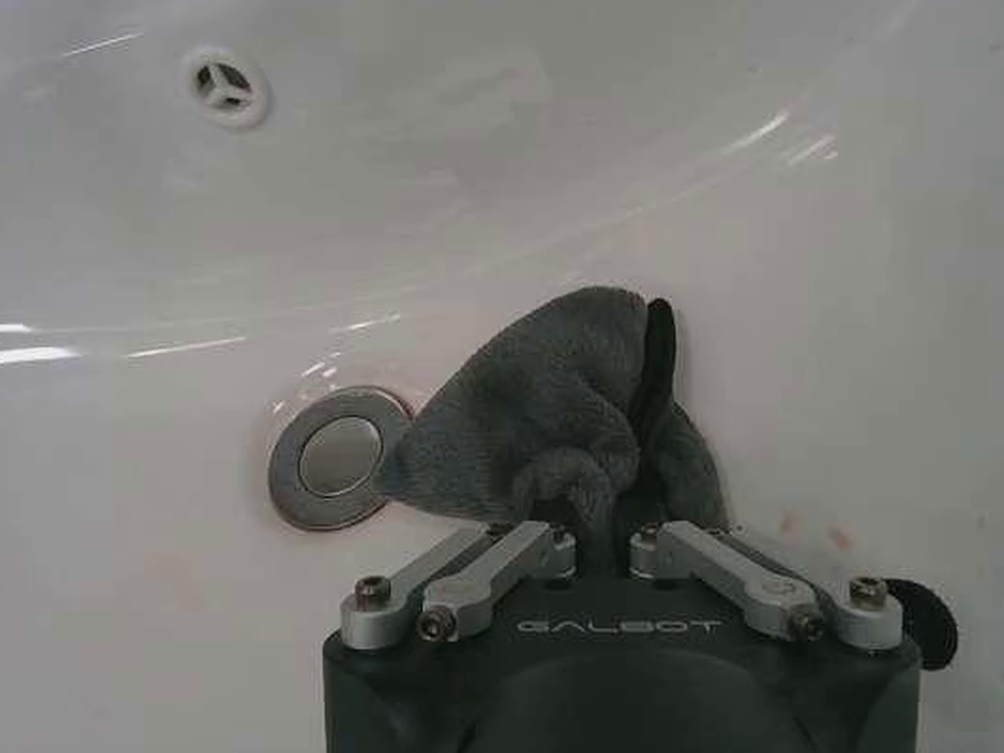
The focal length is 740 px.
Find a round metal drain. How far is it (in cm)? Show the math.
Location: (329, 451)
Edges: (311, 528), (357, 387)
Apparent size = √((357 − 311)² + (528 − 387)²) = 148 px
Actual size ≈ 5.5 cm
Distance from the camera = focal length × actual size ÷ apparent size = 740 × 5.5 ÷ 148 = 27.5 cm
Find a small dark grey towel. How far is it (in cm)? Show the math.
Location: (559, 414)
Edges: (377, 488), (675, 402)
Apparent size = √((675 − 377)² + (488 − 402)²) = 310 px
Actual size ≈ 9.3 cm
Distance from the camera = focal length × actual size ÷ apparent size = 740 × 9.3 ÷ 310 = 22.2 cm
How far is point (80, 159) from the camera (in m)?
0.262
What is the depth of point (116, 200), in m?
0.273
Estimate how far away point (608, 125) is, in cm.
25.6
